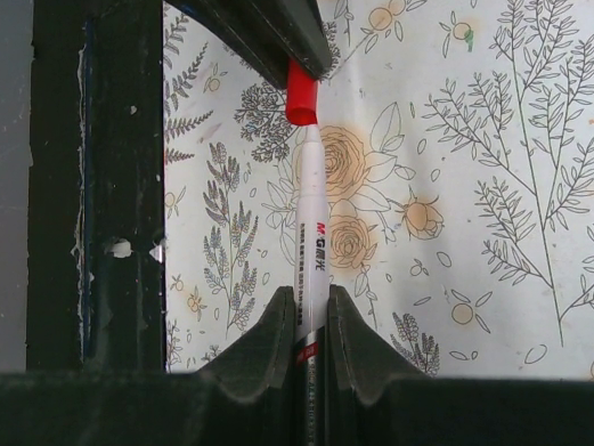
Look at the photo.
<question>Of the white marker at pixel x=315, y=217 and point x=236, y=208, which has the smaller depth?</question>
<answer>The white marker at pixel x=315, y=217</answer>
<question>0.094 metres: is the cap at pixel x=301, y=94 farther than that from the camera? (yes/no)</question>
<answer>Yes</answer>
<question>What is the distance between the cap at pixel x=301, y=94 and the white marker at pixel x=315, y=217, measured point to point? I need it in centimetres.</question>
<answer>4.9 centimetres</answer>
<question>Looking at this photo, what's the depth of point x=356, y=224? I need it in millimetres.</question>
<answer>222 millimetres</answer>
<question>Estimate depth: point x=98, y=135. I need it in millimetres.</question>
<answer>308 millimetres</answer>
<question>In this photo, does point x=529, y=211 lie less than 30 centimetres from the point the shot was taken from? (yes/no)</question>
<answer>Yes</answer>
